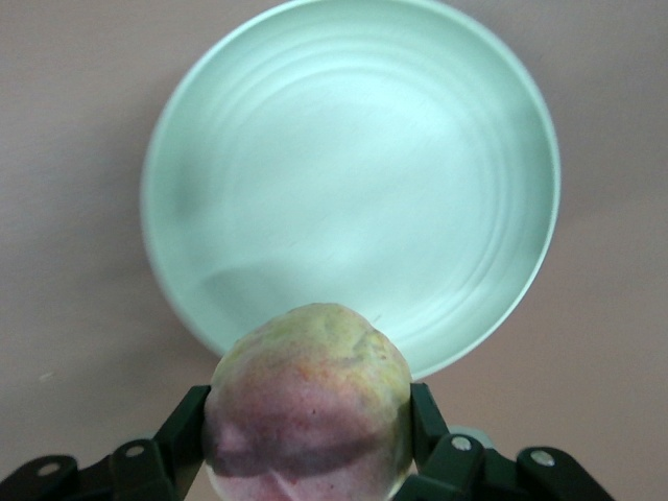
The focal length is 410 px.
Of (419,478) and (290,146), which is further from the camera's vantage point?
(290,146)

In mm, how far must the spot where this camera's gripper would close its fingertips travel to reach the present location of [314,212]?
110

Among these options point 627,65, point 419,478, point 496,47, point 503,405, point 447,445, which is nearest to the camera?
point 419,478

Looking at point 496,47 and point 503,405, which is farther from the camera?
point 503,405

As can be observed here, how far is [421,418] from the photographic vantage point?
0.127 m

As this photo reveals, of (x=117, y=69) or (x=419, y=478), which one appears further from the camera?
(x=117, y=69)

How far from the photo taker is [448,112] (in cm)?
21.9

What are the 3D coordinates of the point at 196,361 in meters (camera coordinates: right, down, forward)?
(-0.095, 0.075, 0.275)

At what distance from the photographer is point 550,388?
31.0 cm

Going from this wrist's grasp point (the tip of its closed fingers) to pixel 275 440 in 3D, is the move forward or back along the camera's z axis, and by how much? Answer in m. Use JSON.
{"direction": "back", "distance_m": 0.043}

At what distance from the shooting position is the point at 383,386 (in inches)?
5.13

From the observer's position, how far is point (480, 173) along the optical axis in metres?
0.233

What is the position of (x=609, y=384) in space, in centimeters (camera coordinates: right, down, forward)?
(21.4, 10.4, 31.3)

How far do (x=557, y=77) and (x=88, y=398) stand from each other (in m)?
0.361

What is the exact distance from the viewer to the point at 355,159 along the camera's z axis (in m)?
0.226

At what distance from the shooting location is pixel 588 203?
252mm

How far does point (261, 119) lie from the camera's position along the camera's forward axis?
8.39 inches

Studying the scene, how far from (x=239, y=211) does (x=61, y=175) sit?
99mm

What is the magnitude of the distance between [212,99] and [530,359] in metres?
0.276

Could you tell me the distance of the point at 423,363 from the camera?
266 millimetres

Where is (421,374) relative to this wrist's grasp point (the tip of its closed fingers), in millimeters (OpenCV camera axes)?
(66, 20, 99)

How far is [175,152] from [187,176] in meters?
0.014

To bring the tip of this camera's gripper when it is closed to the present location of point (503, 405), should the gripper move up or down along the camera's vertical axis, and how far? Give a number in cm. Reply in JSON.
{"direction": "down", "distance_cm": 6.0}

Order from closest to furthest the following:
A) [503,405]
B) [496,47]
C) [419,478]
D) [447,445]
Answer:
[419,478], [447,445], [496,47], [503,405]

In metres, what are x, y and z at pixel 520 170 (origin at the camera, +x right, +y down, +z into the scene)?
(0.103, -0.046, 0.226)

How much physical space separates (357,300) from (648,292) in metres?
0.208

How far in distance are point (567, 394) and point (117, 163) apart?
0.354m
